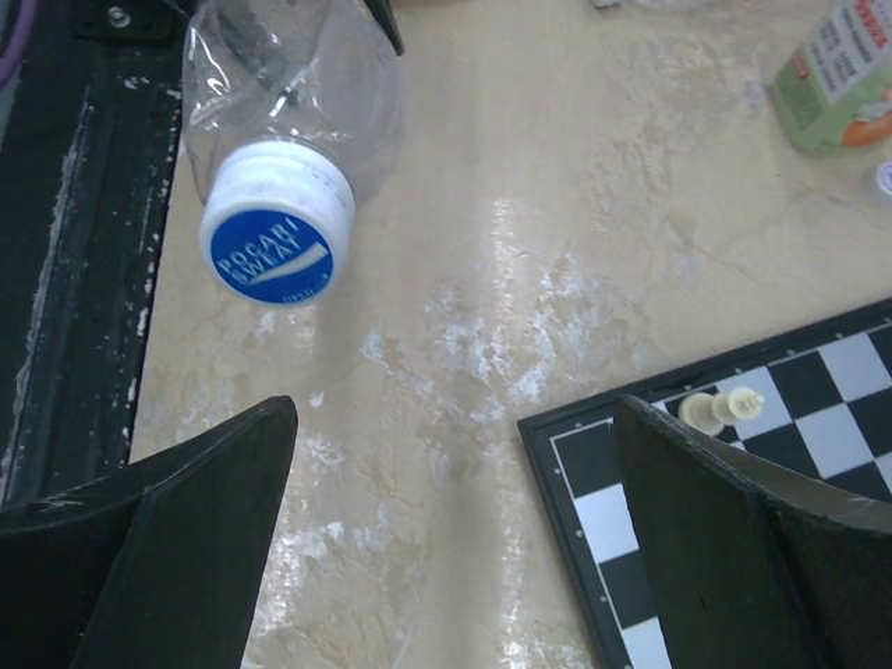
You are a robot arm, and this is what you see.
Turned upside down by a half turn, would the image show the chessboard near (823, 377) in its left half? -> yes
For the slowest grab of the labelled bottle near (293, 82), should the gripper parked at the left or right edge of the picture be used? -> right
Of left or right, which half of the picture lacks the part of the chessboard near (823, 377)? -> left
